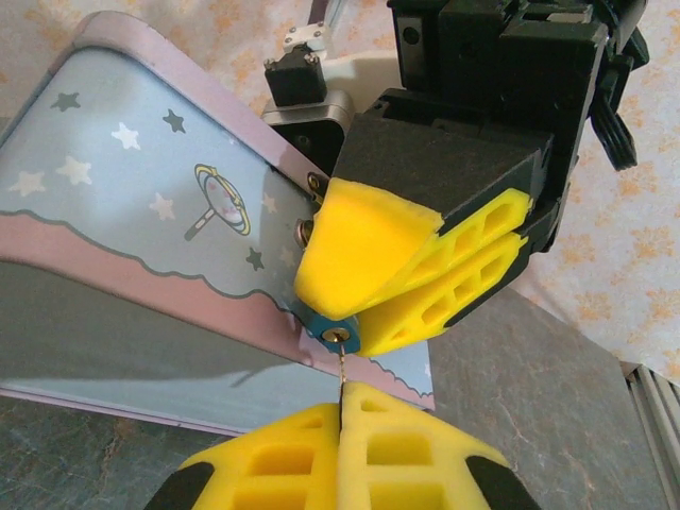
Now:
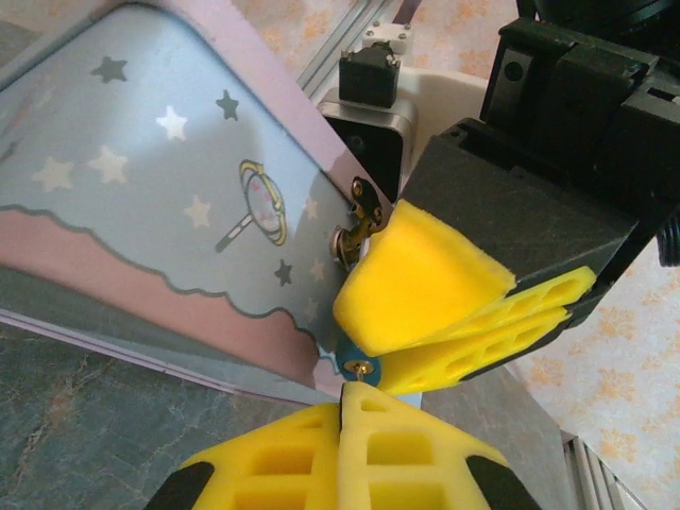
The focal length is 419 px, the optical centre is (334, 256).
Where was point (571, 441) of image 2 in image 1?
[635, 370]
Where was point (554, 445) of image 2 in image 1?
[613, 377]
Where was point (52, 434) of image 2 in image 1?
[121, 445]
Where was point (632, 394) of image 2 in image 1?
out of view
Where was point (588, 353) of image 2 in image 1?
[630, 279]
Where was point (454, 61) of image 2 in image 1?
hidden
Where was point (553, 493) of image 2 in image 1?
[615, 423]
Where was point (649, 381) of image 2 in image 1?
out of view
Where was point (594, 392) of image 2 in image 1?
[647, 316]
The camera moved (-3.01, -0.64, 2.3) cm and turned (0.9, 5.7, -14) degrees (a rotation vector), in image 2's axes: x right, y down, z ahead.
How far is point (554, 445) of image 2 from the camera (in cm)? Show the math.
Same point in image 1: (613, 377)
Lens distortion: small
Corrected for the turn = (613, 377) rotated by (-0.9, -5.7, 14) degrees = (523, 433)
Disparity in x = 523 - 554 = -31 px
Pixels from centre = 523 - 334 = 189 px
Depth = (focal length · move right - pixels from centre · move ahead) / disparity = (419 · (-3.01) - 189 · 2.3) / (-31) = (-1261.19 - 434.7) / (-31) = -1695.89 / (-31) = 54.7 cm
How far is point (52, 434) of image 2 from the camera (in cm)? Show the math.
Same point in image 1: (121, 445)
Lens distortion: small
Corrected for the turn = (121, 445) rotated by (-0.9, -5.7, 14) degrees = (20, 399)
Disparity in y = 399 - 434 = -35 px
Pixels from centre = 399 - 256 = 143 px
Depth = (focal length · move down - pixels from centre · move ahead) / disparity = (419 · (-0.64) - 143 · 2.3) / (-35) = (-268.16 - 328.9) / (-35) = -597.06 / (-35) = 17.1 cm
